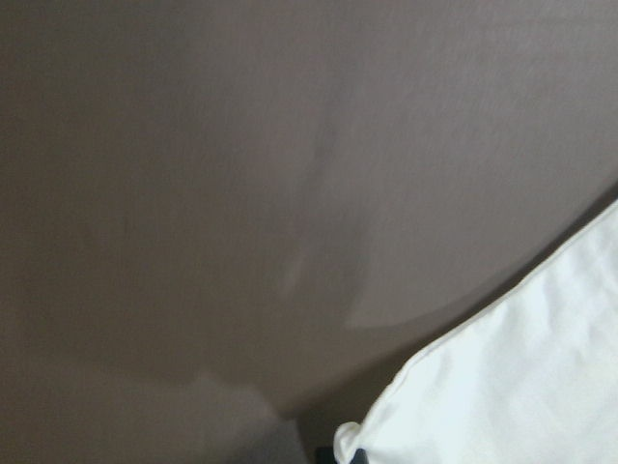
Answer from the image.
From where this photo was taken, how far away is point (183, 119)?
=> In this image, the depth of point (183, 119) is roughly 15.9 centimetres.
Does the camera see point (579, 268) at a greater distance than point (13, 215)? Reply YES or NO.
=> YES
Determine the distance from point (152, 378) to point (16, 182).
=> A straight line from point (152, 378) to point (16, 182) would be 8.1 centimetres long.
